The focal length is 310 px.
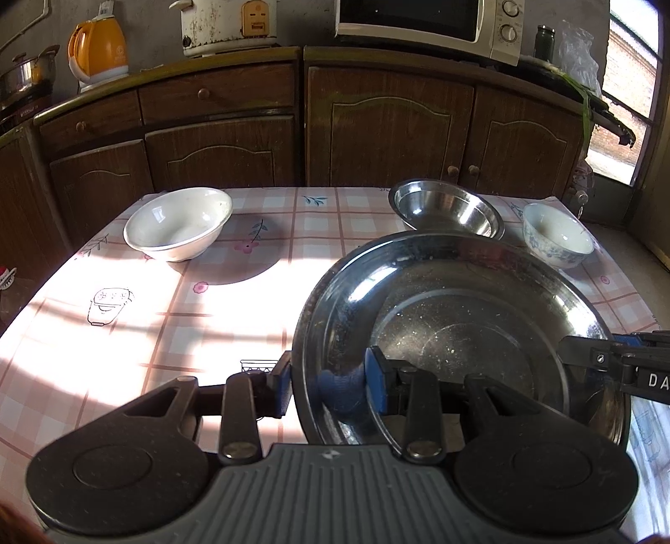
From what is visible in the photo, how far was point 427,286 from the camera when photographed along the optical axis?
20.4 cm

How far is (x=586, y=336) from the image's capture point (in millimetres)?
162

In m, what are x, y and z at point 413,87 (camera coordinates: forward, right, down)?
(0.560, 0.174, -0.429)

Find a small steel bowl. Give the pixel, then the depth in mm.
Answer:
(447, 209), 452 mm

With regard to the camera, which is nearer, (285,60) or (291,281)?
(291,281)

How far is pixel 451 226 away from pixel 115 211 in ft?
2.766

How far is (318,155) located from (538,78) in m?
0.673

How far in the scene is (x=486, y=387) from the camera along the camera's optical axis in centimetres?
8.8

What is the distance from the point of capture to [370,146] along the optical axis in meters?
0.655

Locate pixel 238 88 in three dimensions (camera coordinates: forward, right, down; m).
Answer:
(0.553, -0.203, -0.425)

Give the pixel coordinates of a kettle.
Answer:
(99, 50)

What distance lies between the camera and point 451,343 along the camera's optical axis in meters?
0.183

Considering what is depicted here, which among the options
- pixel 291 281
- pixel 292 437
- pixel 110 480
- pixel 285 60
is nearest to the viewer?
pixel 110 480

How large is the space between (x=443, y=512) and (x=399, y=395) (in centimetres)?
5.7

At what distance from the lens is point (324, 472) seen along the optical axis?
5.6cm

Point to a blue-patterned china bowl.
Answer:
[558, 238]

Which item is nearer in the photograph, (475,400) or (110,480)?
(110,480)

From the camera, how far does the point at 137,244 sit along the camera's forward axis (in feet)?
1.099

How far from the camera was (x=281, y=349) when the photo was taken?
293 millimetres

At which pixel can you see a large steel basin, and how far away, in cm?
(456,334), 18.7 cm

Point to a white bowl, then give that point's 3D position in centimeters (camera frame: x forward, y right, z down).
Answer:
(178, 221), at (41.3, -22.8, -9.4)

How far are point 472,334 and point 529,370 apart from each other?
48 mm
